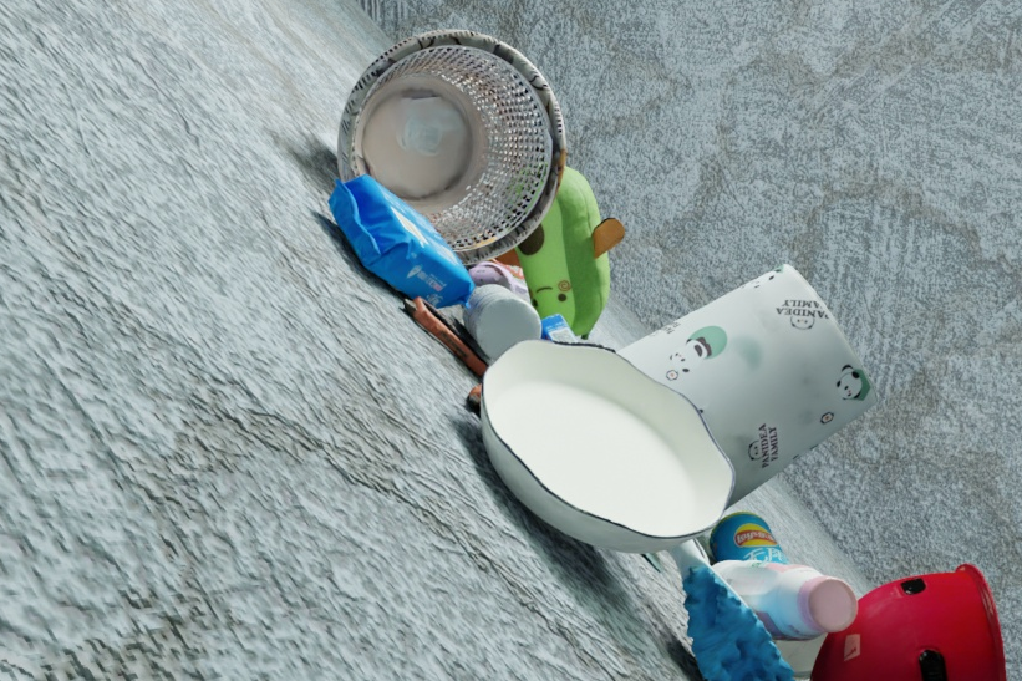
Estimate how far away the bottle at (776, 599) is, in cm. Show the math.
Edge pixels: (718, 575), (851, 588)
True size parallel to the image plane ≈ 10.9 cm
Apparent size = √((851 - 718)² + (588 - 575)²) = 134 px
Focal length ≈ 1140 px
Distance = focal length × true size / apparent size = 1140 × 10.9 / 134 = 92.7 cm
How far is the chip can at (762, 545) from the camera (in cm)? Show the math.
Edge pixels: (723, 517), (817, 652)
True size parallel to the image plane ≈ 17.1 cm
Apparent size = √((817 - 723)² + (652 - 517)²) = 165 px
Distance = focal length × true size / apparent size = 1140 × 17.1 / 165 = 118.1 cm
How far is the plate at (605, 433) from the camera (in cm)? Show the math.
Edge pixels: (483, 375), (713, 526)
True size parallel to the image plane ≈ 20.7 cm
Apparent size = √((713 - 483)² + (526 - 375)²) = 275 px
Distance = focal length × true size / apparent size = 1140 × 20.7 / 275 = 85.8 cm
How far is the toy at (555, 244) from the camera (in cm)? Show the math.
Edge pixels: (613, 217), (541, 316)
True size parallel to the image plane ≈ 13.3 cm
Apparent size = √((613 - 541)² + (316 - 217)²) = 122 px
Distance = focal length × true size / apparent size = 1140 × 13.3 / 122 = 124.3 cm
